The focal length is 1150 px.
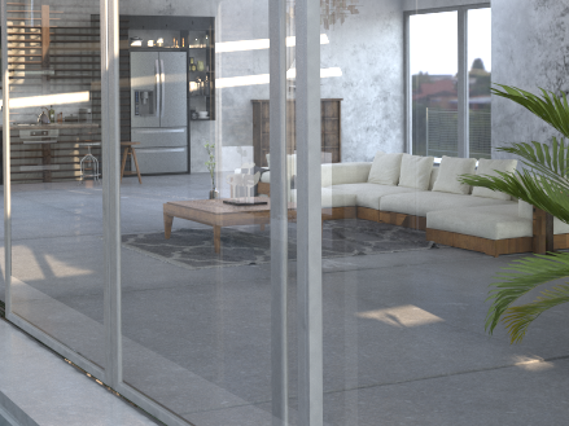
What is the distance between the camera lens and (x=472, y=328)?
3.18 meters

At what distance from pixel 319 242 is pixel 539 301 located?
98 centimetres

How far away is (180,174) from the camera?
462 centimetres

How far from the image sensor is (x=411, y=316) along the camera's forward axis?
11.2 feet

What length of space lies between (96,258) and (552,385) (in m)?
3.07

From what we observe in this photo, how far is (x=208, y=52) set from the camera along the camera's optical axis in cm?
433

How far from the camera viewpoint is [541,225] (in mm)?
2913

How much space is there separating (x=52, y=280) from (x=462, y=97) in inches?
140

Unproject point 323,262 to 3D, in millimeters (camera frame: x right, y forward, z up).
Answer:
(127, 3849, -161)

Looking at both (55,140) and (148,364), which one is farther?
(55,140)

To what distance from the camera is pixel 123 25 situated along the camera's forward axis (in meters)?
5.08

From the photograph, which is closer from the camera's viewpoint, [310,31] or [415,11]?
[415,11]

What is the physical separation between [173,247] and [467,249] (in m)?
1.82

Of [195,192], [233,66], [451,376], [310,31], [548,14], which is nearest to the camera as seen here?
[548,14]

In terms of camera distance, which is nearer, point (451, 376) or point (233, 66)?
point (451, 376)

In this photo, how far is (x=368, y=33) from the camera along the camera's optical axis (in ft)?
11.6

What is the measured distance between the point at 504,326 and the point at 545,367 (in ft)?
0.55

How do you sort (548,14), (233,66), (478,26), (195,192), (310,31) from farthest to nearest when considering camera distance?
(195,192) > (233,66) > (310,31) > (478,26) > (548,14)

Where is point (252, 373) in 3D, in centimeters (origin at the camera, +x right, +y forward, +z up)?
(-12, 417, -57)

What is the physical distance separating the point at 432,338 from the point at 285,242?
2.40 ft

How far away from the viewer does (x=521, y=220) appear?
2.97 m

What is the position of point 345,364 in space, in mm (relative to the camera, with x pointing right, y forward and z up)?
(193, 3769, -484)

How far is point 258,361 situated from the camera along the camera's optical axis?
4.12 m
